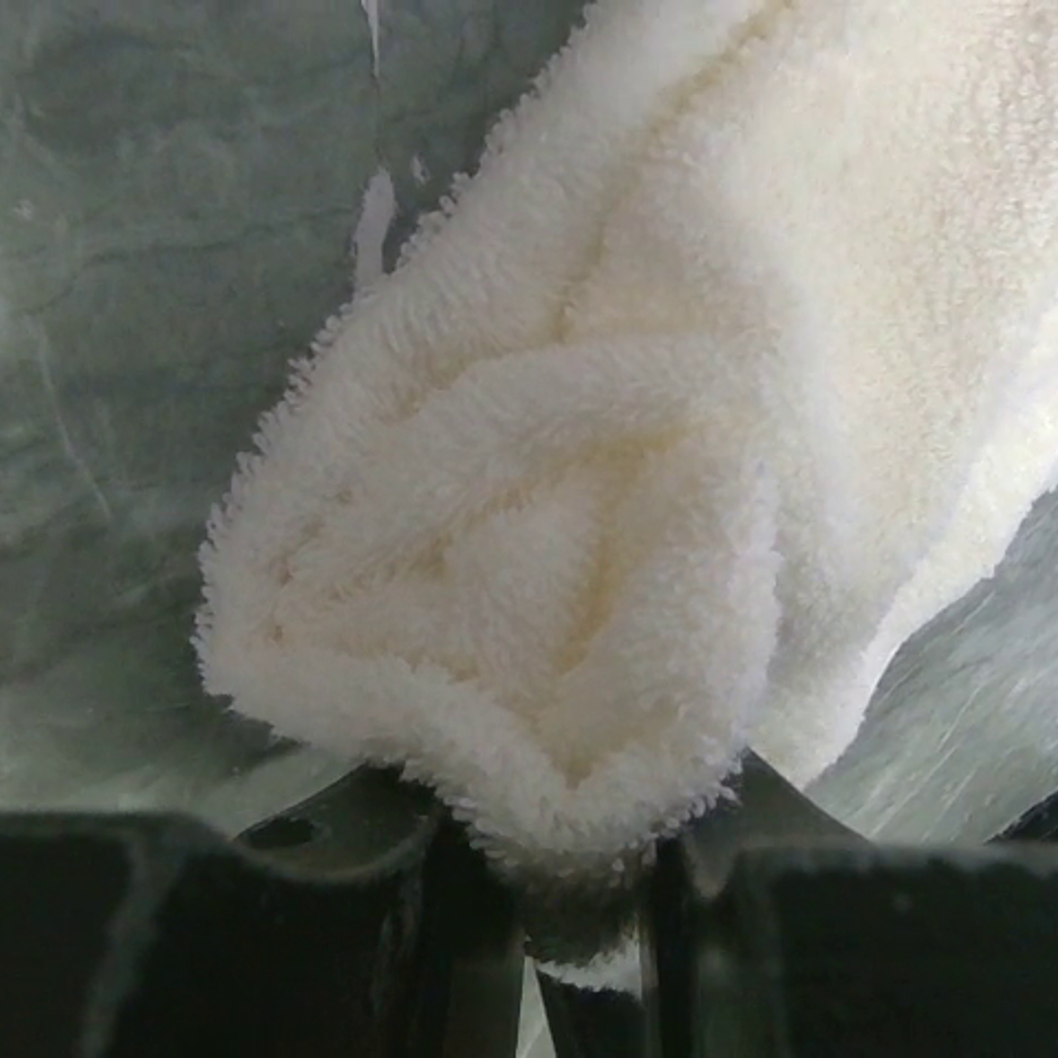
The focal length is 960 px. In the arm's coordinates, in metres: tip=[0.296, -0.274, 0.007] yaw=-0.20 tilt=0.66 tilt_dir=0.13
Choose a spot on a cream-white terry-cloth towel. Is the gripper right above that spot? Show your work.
Cream-white terry-cloth towel: pixel (814, 265)
Where the gripper would land: (565, 622)
Offset right in the image ≈ 0.022 m
Offset up in the image ≈ 0.063 m
Image right, in the arm's axes = (cos(yaw), sin(yaw)) = (cos(-0.20), sin(-0.20)) = (0.980, -0.199)
Image up, in the arm's axes = (-sin(yaw), cos(yaw)) = (0.199, 0.980)
Move = offset right × image right + offset up × image up = 0.022 × (0.980, -0.199) + 0.063 × (0.199, 0.980) = (0.034, 0.057) m
New position = tip + move = (0.296, -0.274) + (0.034, 0.057) = (0.330, -0.217) m
Distance to move = √(0.034² + 0.057²) = 0.066 m
Lined up (within 0.02 m)? 0.066 ≥ 0.02, so no
